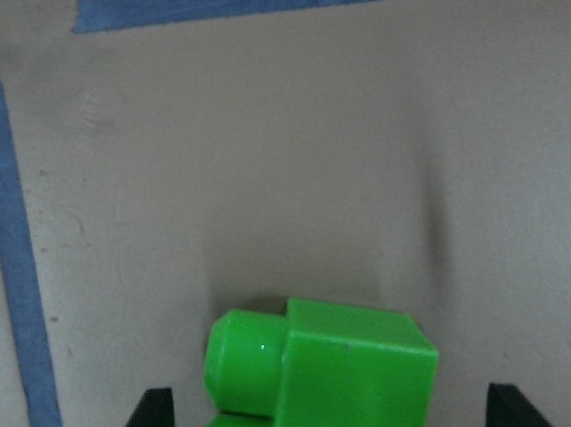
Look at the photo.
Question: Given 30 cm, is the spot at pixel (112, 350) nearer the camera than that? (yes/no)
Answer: yes

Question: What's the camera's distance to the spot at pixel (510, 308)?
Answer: 15.9 cm

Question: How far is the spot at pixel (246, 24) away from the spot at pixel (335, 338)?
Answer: 9.0 cm

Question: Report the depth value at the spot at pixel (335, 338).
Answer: 12.7 cm

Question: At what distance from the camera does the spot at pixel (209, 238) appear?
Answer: 15.5 cm

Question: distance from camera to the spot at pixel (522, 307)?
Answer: 16.0 cm

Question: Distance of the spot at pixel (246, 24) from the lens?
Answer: 14.7 cm

